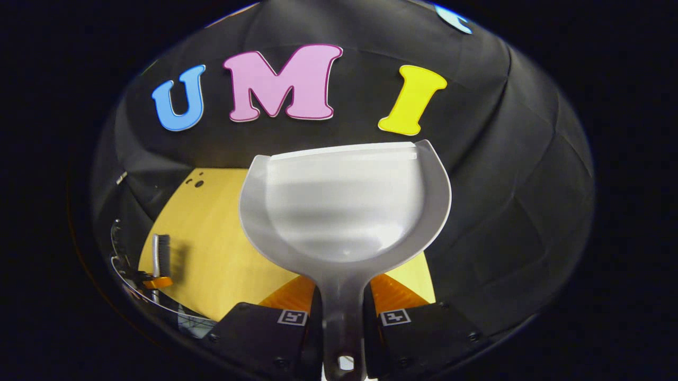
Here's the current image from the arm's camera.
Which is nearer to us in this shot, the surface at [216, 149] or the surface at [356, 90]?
surface at [356, 90]
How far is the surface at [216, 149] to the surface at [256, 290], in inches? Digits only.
23.2
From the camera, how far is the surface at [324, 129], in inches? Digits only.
18.6
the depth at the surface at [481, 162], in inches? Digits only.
17.8
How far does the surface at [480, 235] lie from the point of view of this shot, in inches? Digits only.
20.7
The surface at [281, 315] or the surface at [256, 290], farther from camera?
surface at [256, 290]
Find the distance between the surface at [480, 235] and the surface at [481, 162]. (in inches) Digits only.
14.1
